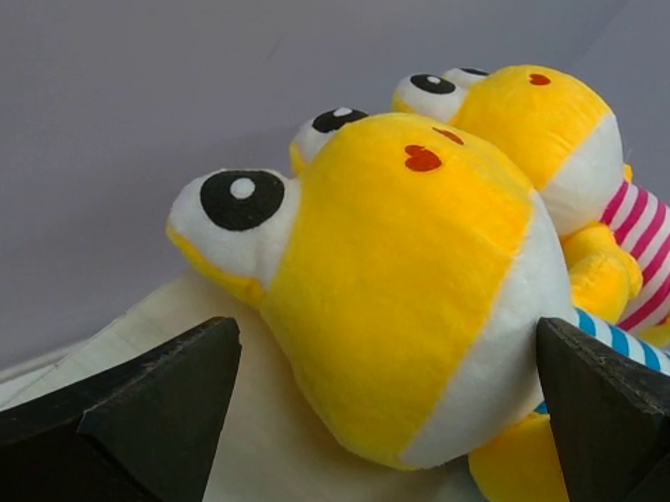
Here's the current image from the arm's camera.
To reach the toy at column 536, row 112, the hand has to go right.
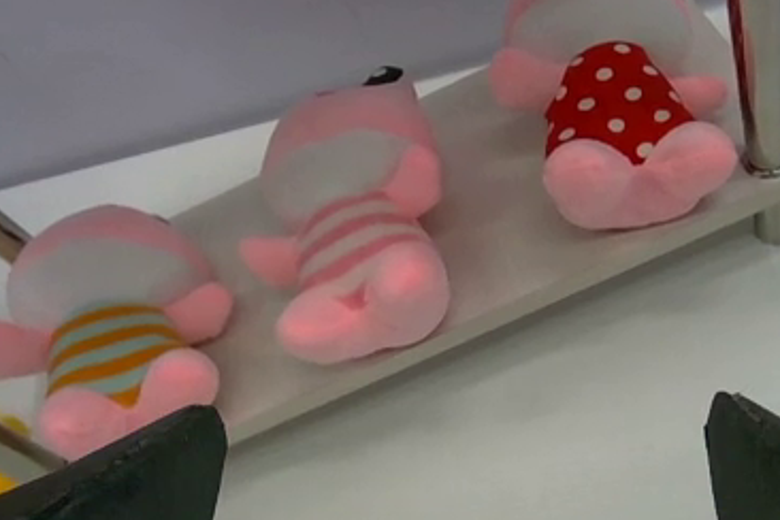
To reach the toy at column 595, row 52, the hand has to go right.
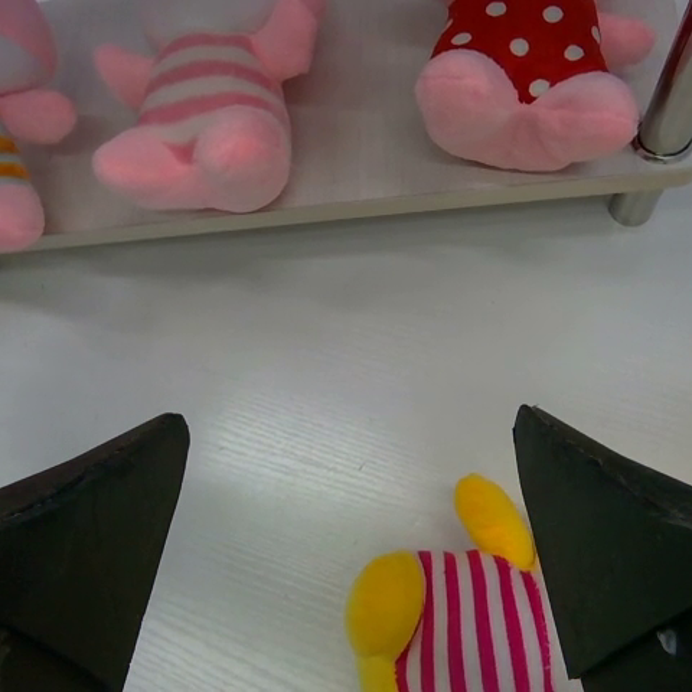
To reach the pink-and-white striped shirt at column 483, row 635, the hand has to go right.
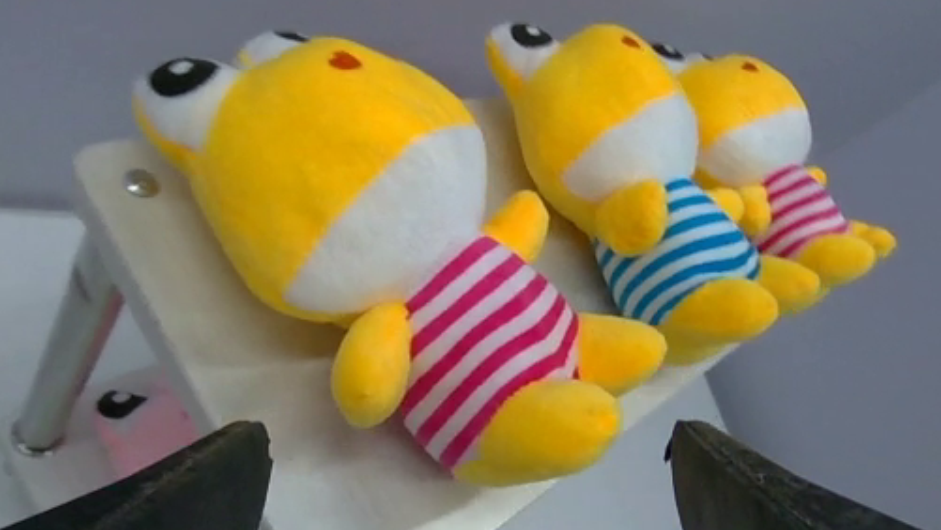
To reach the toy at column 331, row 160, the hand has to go left.
